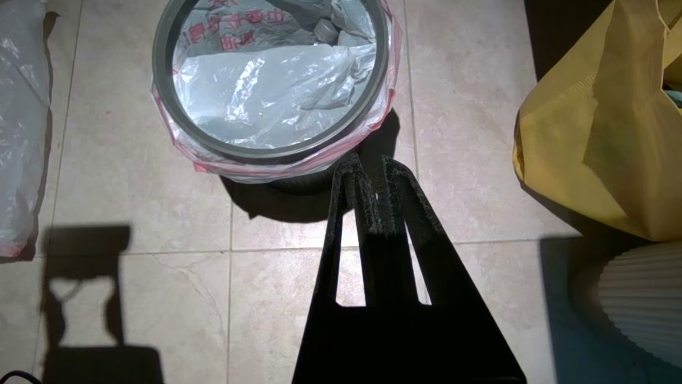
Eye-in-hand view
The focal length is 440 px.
What's the 3D distance the surface at 419,108 to the yellow bag near 623,138? Tell me briefly.
Approximately 303 mm.
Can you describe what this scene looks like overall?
The view looks down at a light tiled floor, with a black gripper reaching in from the bottom. A round bin lined with a plastic bag stands near the top, and other items sit along the left and right edges. Strong lighting casts dark shadows across the tiles.
Is the yellow bag near 623,138 more distant from the camera than 1000 mm? True or false?
False.
Estimate the distance between the camera and the surface at 595,201. Tell me briefly.
Maybe 578 mm.
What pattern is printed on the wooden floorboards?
The floor isn't wooden boards; it is made of light-coloured tiles.
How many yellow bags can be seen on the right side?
There is one yellow bag on the right side.
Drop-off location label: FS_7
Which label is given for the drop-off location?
The drop-off location label is FS_7.
